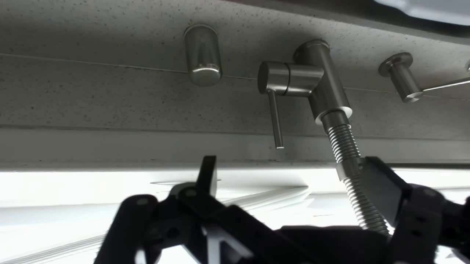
Operator: What's your best estimate of how long the metal cylinder is? No need to be exact.
Robot: 3in
Operator: Find the depth of the metal cylinder. No need to be exact.
Robot: 13in
Operator: check: width of the metal cylinder < 1in?
Robot: no
Operator: Along the viewing direction, how far away is the thin side lever? No need to be exact.
Robot: 13in
Operator: Between the thin side lever at (275,119) and the metal cylinder at (202,54), how far is it? No need to be exact.
Robot: 5in
